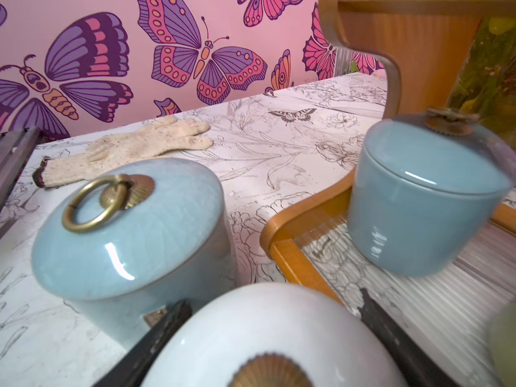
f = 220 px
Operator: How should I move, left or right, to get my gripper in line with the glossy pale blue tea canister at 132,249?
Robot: left
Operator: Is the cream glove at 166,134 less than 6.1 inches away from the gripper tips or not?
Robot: no
